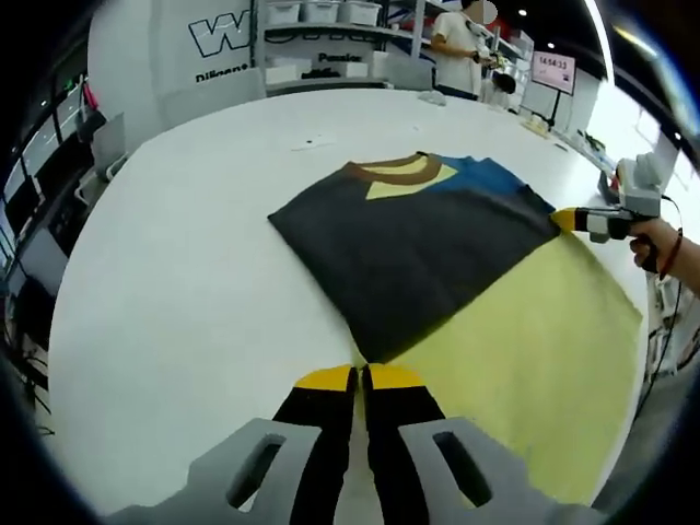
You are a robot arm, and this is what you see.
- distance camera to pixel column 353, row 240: 18.0 cm
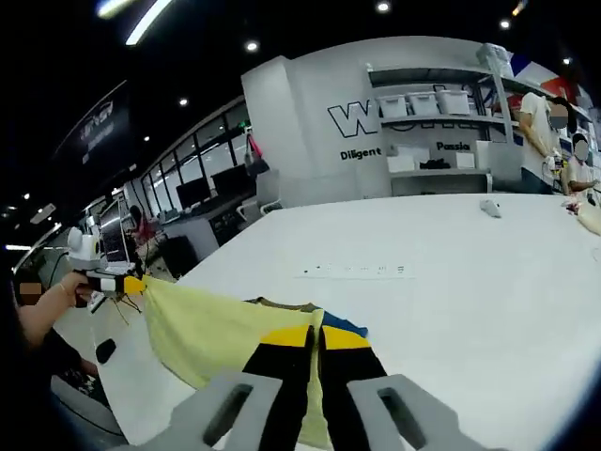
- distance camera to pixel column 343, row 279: 43.1 cm
